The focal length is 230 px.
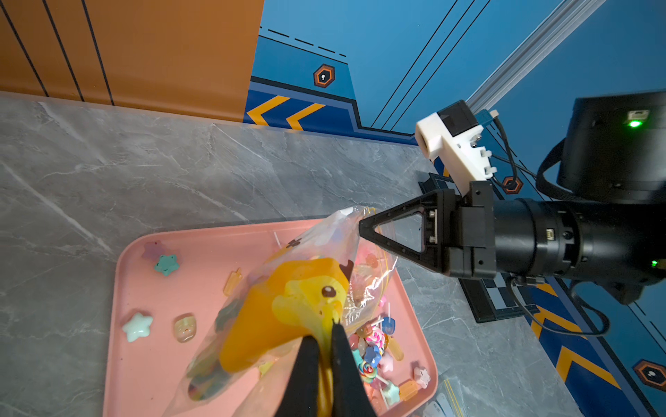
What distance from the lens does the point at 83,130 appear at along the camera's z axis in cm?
31.7

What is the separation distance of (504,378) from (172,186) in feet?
2.013

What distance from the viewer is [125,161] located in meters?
0.320

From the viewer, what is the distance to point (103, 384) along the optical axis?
212 millimetres

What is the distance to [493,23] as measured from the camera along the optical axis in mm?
466

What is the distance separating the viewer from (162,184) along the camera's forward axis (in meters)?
0.326

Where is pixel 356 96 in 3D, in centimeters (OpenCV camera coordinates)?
(6.6, -22.4, 51.4)

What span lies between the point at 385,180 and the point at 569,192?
382 millimetres

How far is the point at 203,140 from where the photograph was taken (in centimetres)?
39.2

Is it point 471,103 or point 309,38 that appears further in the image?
point 471,103

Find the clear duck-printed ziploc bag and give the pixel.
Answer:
[288, 299]

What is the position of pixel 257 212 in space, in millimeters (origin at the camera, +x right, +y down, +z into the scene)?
(-108, 12, 366)

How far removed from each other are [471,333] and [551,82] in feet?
1.751

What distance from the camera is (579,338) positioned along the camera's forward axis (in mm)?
493

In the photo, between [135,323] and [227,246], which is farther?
[227,246]

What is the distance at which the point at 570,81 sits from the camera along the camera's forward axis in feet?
1.602

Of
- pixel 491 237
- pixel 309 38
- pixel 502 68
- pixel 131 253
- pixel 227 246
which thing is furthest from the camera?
pixel 502 68

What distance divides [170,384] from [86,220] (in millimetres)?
197
